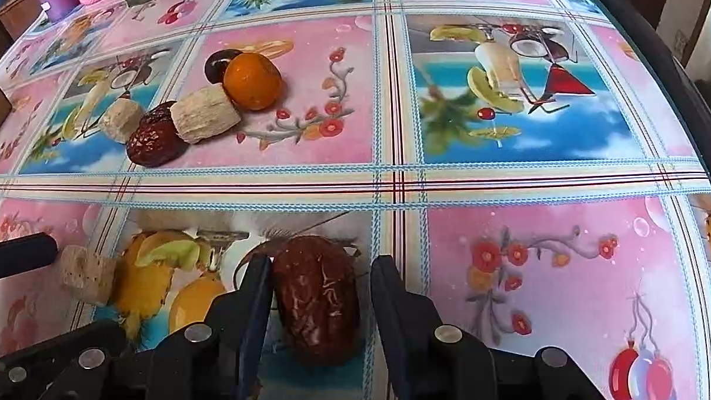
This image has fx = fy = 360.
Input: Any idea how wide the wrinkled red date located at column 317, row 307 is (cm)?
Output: 2.5
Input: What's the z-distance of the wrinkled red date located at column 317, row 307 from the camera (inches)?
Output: 4.0
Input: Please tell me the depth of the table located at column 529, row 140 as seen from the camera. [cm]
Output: 15.1
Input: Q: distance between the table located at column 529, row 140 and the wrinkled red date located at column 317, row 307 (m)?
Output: 0.125
